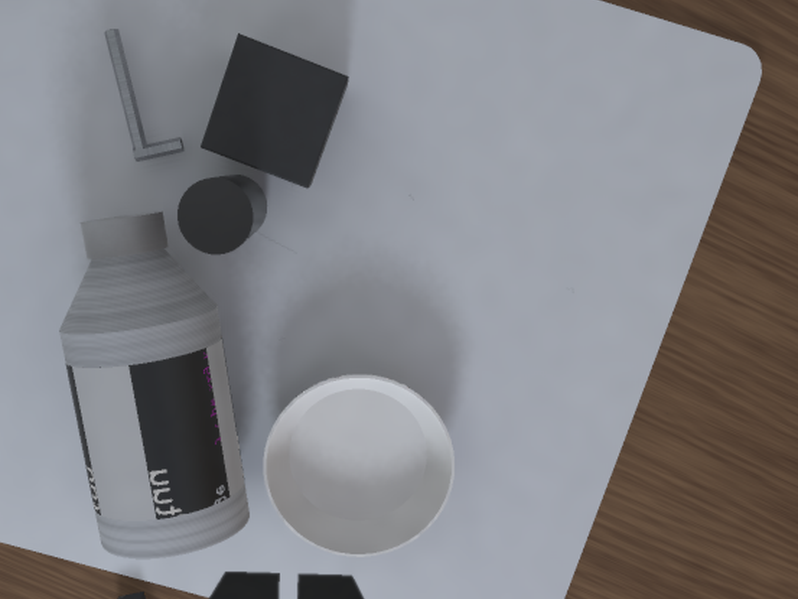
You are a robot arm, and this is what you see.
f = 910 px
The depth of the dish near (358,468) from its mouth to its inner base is 1.6 cm.
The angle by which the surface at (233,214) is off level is 0 deg.
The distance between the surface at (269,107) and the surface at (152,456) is 12.9 cm.
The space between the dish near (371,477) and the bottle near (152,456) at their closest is 0.8 cm.
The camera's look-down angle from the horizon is 81 deg.
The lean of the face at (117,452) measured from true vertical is 71 deg.
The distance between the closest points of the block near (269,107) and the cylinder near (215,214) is 0.6 cm.
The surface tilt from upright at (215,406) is 28 deg.
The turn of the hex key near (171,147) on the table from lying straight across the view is 79 deg.
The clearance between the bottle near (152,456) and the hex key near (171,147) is 2.3 cm.
